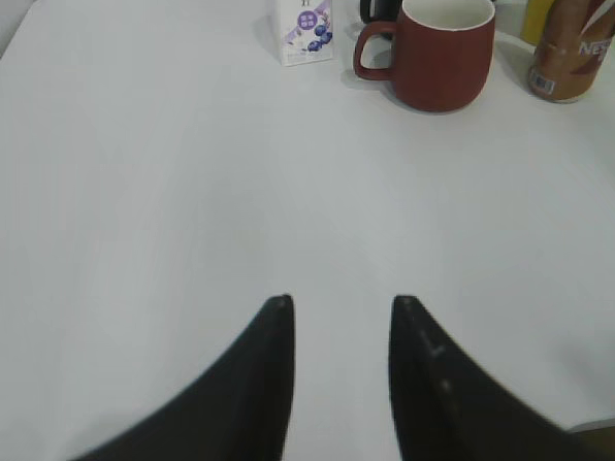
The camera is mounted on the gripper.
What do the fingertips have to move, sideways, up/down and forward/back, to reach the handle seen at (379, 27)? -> The gripper-frame move from the fingertips to the handle seen at (379, 27) is 3.7 centimetres right, 5.4 centimetres up and 36.4 centimetres forward.
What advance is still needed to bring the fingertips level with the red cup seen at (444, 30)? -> The remaining forward travel before the fingers are even with the red cup seen at (444, 30) is 31.1 centimetres.
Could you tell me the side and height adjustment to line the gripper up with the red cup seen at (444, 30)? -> To point right at the red cup seen at (444, 30), I need to shift 8.2 centimetres right and 5.4 centimetres up.
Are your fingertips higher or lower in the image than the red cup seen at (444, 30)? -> In the image, the fingertips appear lower than the red cup seen at (444, 30).
